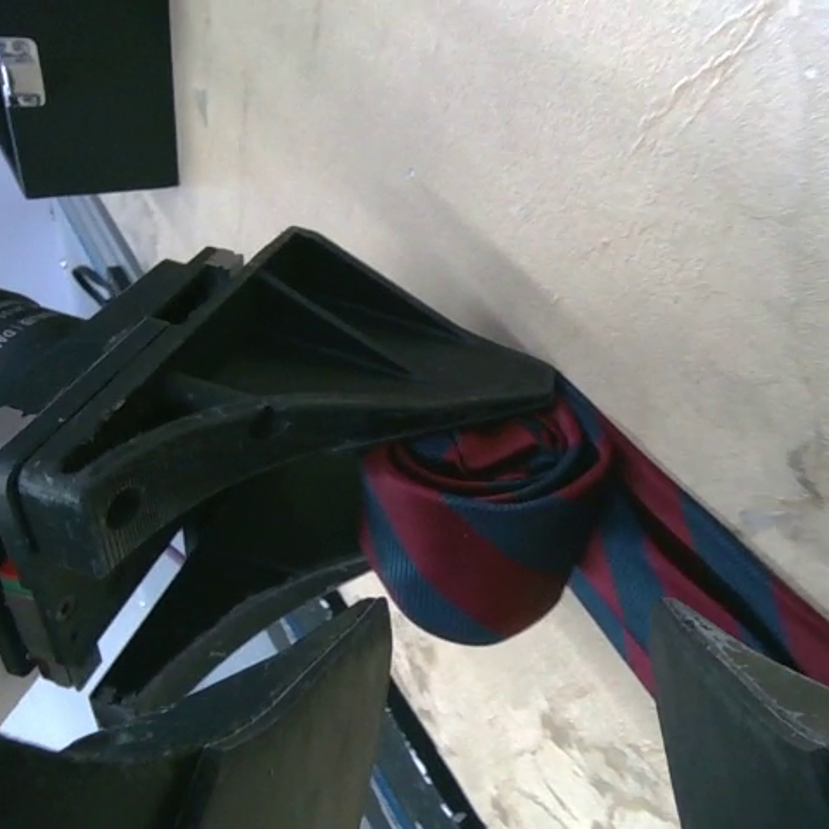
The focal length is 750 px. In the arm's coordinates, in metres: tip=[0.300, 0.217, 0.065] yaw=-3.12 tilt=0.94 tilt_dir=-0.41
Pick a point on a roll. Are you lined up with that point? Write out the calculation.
Roll: at (498, 518)
Where the gripper would land, going straight down: (693, 519)
Gap right in the image ≈ -0.025 m
Gap up in the image ≈ 0.004 m
Image right, in the arm's axes = (cos(yaw), sin(yaw)) = (cos(-3.12), sin(-3.12)) = (-1.000, -0.022)
Image up, in the arm's axes = (-sin(yaw), cos(yaw)) = (0.022, -1.000)
Move = gap right × image right + gap up × image up = -0.025 × (-1.000, -0.022) + 0.004 × (0.022, -1.000) = (0.025, -0.003) m
New position = tip + move = (0.300, 0.217) + (0.025, -0.003) = (0.325, 0.214) m
Distance to move = √(0.025² + (-0.003)²) = 0.025 m
Lined up (within 0.02 m)? 0.025 ≥ 0.02, so no
